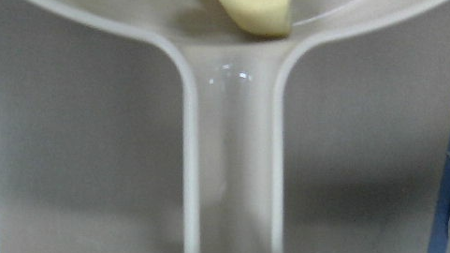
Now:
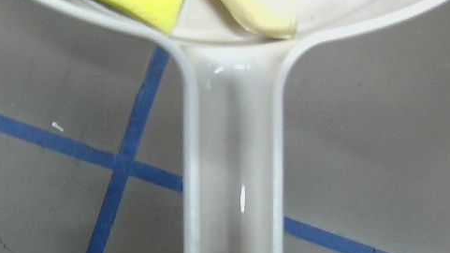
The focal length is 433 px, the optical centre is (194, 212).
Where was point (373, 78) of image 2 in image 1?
out of view
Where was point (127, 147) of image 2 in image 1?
out of view
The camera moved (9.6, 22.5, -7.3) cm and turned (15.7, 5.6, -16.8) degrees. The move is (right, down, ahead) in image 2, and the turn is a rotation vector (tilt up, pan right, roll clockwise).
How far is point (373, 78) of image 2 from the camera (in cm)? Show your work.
Same point in image 1: out of view, so can't triangulate
Depth ≈ 30.0 cm
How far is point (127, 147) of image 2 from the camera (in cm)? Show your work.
Same point in image 1: out of view, so can't triangulate
Depth ≈ 28.1 cm
